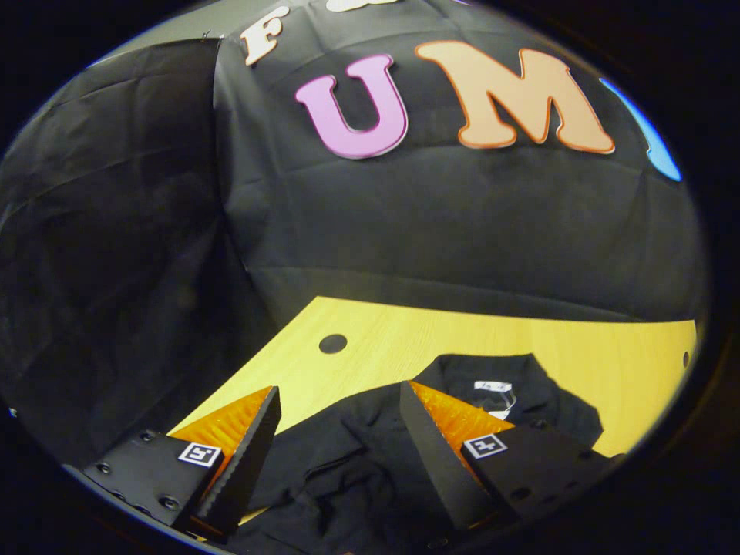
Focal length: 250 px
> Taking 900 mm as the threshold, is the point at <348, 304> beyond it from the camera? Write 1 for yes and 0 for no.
0
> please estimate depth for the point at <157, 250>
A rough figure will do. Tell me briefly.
The camera is 593 mm from the point at <157, 250>.
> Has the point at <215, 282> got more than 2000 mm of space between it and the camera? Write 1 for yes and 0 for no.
0
